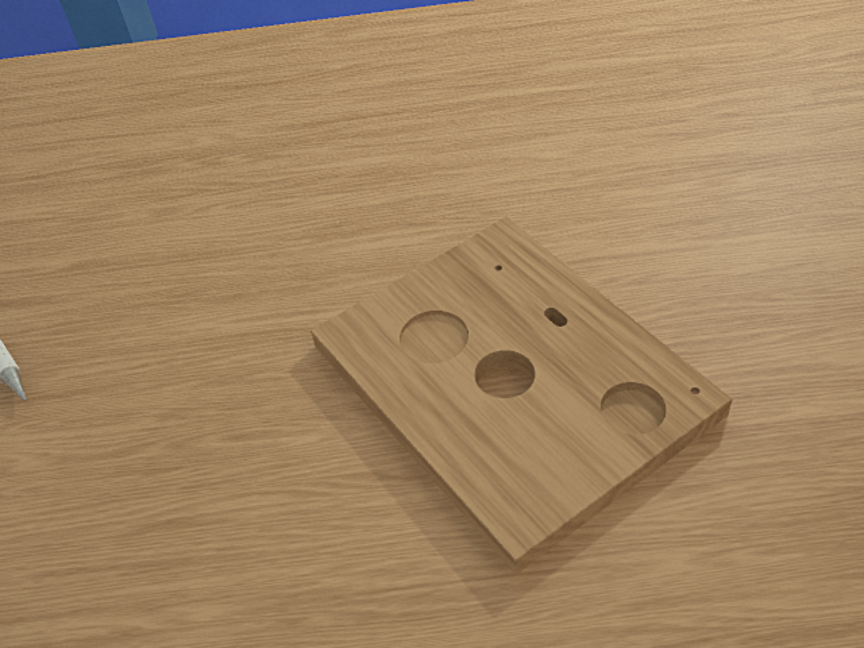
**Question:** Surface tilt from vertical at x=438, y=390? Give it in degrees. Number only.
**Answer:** 90

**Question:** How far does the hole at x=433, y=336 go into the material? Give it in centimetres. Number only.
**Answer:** 0.4

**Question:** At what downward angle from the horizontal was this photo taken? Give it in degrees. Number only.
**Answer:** 49

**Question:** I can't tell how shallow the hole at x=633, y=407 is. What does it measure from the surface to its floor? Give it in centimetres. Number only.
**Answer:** 0.8

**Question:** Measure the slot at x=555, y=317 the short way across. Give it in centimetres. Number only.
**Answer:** 0.9

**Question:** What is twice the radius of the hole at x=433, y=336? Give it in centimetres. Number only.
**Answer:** 4.4

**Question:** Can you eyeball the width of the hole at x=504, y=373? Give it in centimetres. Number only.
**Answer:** 3.7

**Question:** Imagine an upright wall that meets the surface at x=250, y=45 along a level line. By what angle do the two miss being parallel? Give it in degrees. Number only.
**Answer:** 90

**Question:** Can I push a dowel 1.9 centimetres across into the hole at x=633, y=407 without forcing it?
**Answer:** yes

